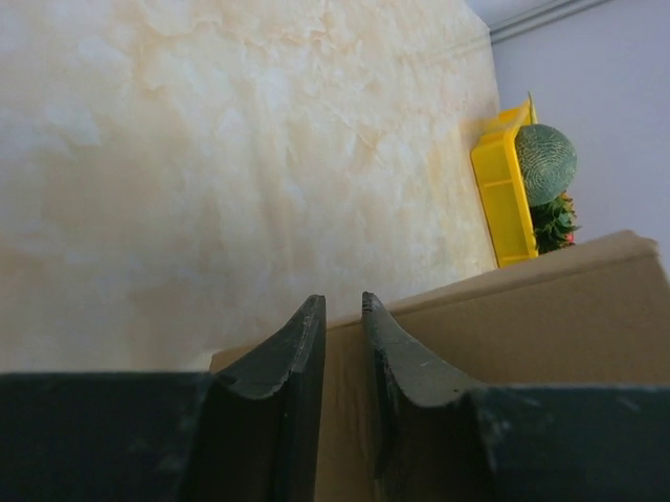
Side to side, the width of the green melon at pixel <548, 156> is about 81 mm.
